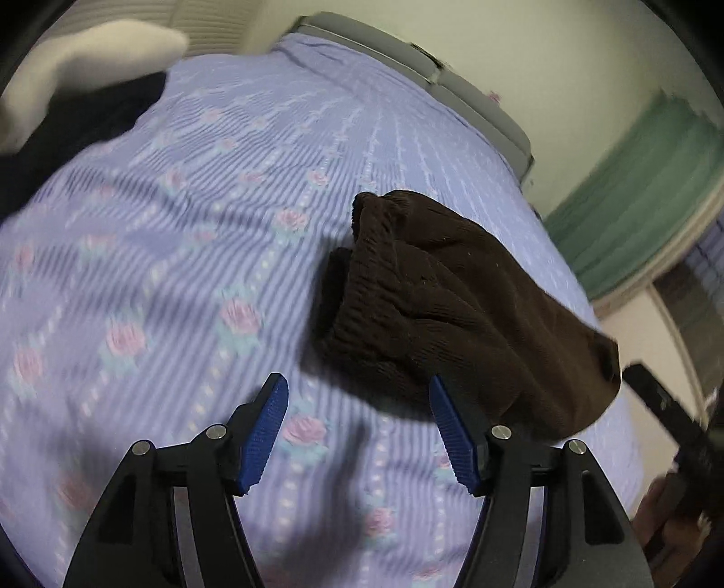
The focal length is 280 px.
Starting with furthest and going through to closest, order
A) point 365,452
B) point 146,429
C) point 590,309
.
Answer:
point 590,309 → point 365,452 → point 146,429

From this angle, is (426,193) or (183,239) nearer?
(183,239)

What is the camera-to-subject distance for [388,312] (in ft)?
0.461

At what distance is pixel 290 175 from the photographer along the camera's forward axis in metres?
0.233

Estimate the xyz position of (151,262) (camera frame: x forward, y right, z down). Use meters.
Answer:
(0.126, -0.123, -0.027)

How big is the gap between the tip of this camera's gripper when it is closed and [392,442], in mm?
44

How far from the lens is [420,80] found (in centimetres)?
126.0

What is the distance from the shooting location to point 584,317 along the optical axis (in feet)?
2.080

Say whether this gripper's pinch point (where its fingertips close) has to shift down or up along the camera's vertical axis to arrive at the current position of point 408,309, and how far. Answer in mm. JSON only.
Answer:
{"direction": "up", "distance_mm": 35}

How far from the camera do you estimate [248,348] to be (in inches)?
5.30

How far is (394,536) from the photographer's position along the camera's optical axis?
0.110 metres

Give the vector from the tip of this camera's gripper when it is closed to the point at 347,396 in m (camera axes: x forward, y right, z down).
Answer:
(0.016, -0.008, 0.013)

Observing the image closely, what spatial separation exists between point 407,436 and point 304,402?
6.3 cm

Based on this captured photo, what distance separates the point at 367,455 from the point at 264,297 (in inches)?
4.14

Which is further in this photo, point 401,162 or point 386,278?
point 401,162

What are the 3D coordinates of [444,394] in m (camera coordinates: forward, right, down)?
(0.096, 0.030, 0.032)

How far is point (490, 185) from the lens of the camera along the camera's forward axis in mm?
796

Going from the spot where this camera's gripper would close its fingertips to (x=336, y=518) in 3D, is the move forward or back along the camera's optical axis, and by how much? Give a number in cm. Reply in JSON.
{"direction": "back", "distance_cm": 2.4}

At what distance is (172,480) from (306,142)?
34.5cm

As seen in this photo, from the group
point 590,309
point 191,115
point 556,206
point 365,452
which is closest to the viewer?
point 365,452

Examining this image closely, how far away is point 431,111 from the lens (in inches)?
44.84

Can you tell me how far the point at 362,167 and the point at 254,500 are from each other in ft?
1.147

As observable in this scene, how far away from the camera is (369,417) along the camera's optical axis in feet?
0.474

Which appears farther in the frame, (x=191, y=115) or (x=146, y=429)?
(x=191, y=115)

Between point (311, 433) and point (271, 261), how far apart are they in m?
0.107

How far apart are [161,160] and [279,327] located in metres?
0.186

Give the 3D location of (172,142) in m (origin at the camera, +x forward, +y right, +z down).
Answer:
(0.182, -0.180, -0.158)
